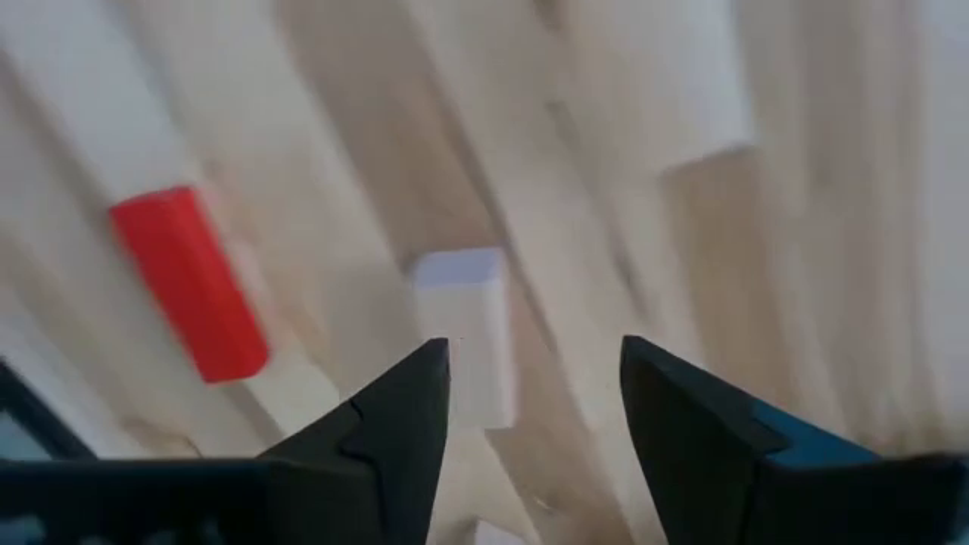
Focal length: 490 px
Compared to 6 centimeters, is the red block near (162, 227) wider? Nope
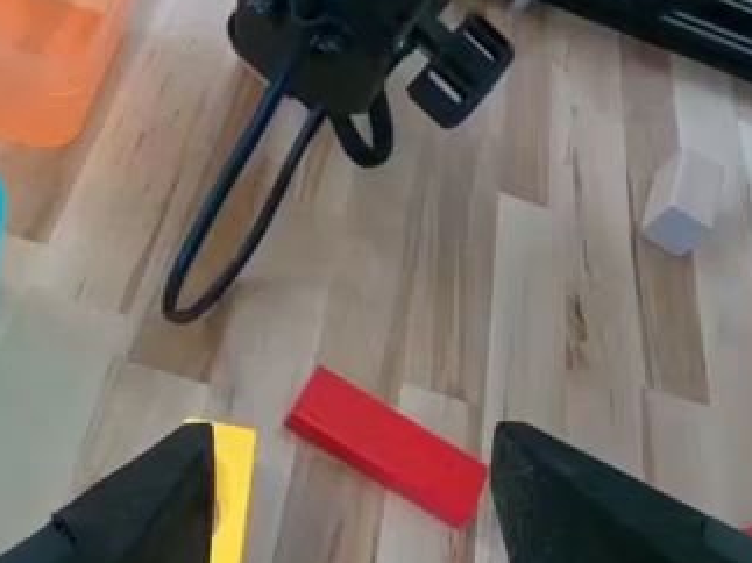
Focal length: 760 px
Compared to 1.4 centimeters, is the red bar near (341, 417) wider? Yep
